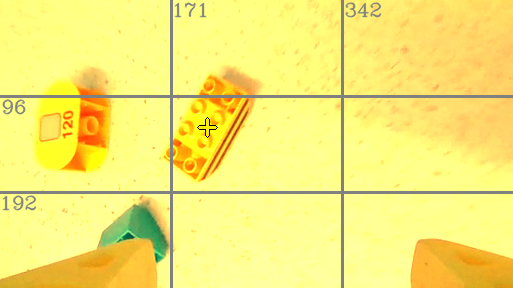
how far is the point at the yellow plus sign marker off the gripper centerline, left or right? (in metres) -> 0.05 to the left
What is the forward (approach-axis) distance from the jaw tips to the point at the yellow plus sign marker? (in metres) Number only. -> 0.16
